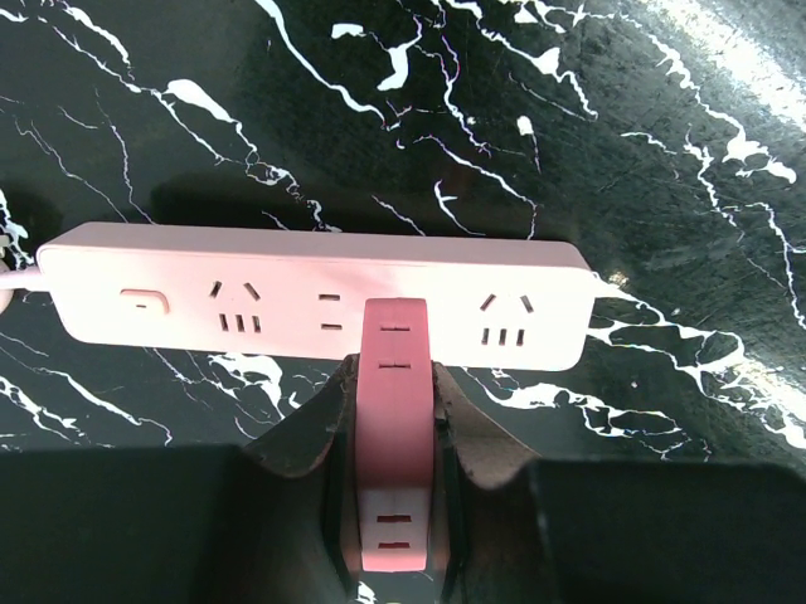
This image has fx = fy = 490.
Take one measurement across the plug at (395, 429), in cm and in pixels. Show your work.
Real span ≈ 6.4 cm
Endpoints: (395, 298), (395, 571)
Apparent span = 571 - 298 = 273 px
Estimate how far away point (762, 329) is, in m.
0.191
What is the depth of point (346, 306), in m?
0.177
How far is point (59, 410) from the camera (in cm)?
30.0
